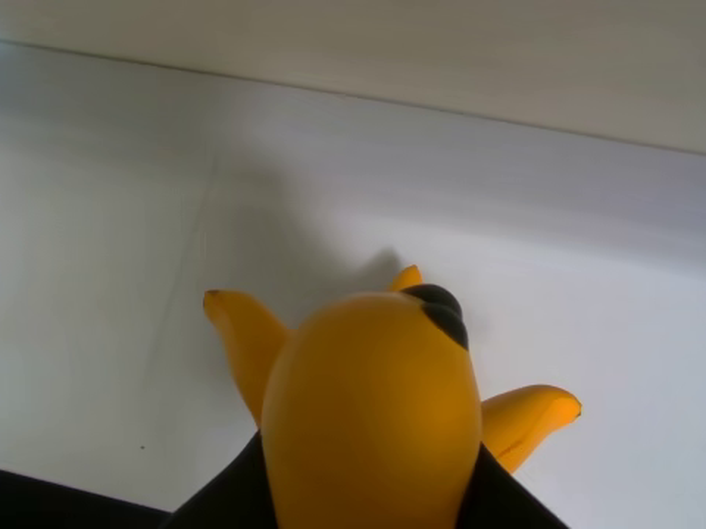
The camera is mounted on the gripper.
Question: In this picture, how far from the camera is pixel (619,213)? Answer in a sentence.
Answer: In this image, the depth of pixel (619,213) is roughly 19.8 centimeters.

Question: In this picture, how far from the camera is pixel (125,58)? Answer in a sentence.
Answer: In this image, the depth of pixel (125,58) is roughly 22.5 centimeters.

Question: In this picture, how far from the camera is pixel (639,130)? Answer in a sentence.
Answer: In this image, the depth of pixel (639,130) is roughly 20.4 centimeters.

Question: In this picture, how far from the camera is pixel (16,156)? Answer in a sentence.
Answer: In this image, the depth of pixel (16,156) is roughly 20.8 centimeters.

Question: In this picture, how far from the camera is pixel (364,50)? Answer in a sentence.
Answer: In this image, the depth of pixel (364,50) is roughly 19.3 centimeters.

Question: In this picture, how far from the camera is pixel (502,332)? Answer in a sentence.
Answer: In this image, the depth of pixel (502,332) is roughly 18.3 centimeters.

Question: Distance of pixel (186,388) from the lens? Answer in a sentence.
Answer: Looking through the camera, pixel (186,388) is about 17.7 centimeters away.

